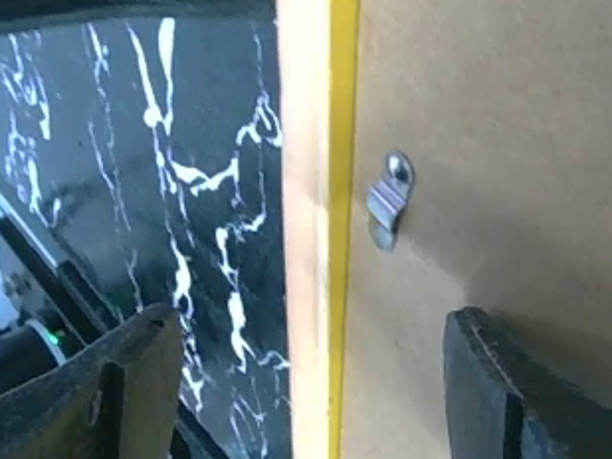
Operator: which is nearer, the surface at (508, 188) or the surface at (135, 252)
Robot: The surface at (508, 188)
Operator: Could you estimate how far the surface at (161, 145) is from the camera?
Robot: 27.0cm
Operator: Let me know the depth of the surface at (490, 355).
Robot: 11.3cm
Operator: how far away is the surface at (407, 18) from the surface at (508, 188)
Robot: 3.2cm
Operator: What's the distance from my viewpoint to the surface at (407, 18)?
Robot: 13.7cm
